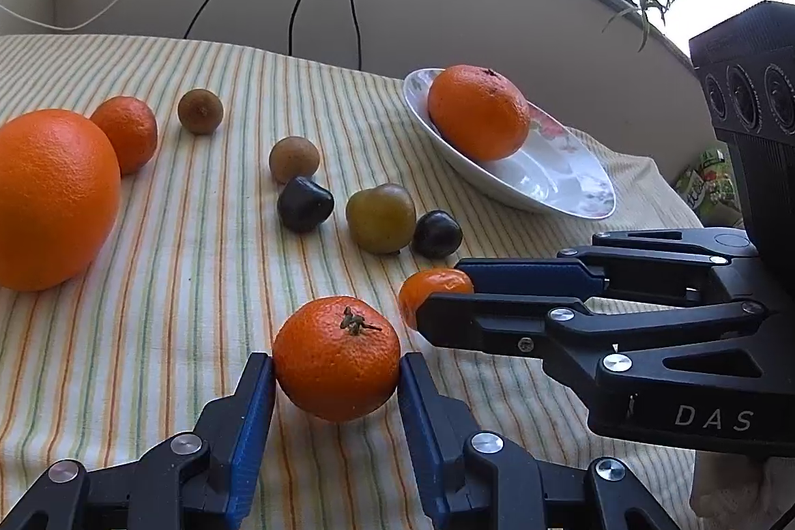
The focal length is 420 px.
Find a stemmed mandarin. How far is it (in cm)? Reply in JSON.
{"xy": [336, 357], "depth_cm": 10.5}
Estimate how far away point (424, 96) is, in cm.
28.3
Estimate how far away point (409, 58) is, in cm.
50.6
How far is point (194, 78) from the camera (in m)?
0.26
